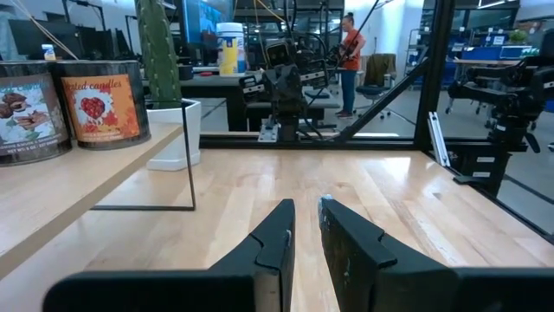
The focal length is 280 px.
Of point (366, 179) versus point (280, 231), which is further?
point (366, 179)

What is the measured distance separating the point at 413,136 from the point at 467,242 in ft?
1.563

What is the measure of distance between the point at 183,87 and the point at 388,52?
4694mm

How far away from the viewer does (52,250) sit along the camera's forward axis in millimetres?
365

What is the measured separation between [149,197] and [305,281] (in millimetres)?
334

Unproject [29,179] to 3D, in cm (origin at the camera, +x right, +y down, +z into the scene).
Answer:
(-20.3, 1.7, 22.5)

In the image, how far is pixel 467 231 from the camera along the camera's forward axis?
1.346 feet

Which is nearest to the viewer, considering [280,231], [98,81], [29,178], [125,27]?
[280,231]

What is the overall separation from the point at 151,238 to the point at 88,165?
17.2cm

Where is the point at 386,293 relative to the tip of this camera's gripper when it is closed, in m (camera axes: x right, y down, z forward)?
(0.011, 0.007, -0.055)

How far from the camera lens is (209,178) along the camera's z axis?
0.588m

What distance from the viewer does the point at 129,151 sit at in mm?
293

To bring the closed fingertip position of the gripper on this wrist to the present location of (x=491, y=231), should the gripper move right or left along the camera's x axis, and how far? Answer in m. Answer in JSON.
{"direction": "right", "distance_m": 0.304}

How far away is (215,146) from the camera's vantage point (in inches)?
30.52

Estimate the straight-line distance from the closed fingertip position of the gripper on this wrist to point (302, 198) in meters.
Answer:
0.399

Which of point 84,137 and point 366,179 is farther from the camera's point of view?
point 366,179

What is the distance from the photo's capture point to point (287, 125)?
0.759 metres

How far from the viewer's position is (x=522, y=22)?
15.094 ft

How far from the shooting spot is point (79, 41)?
13.068 feet

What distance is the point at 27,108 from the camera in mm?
250

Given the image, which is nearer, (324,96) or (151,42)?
(151,42)

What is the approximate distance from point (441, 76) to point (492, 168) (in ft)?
1.009

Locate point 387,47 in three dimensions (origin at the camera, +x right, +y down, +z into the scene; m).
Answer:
(1.878, -1.939, 4.836)

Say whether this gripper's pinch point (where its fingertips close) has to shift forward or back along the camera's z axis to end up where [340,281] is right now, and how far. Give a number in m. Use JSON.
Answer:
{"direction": "back", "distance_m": 0.027}

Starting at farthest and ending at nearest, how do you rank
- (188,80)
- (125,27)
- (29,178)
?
1. (125,27)
2. (188,80)
3. (29,178)

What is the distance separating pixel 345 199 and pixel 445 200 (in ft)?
0.587

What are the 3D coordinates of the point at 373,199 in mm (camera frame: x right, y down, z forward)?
(169, 73, 501)
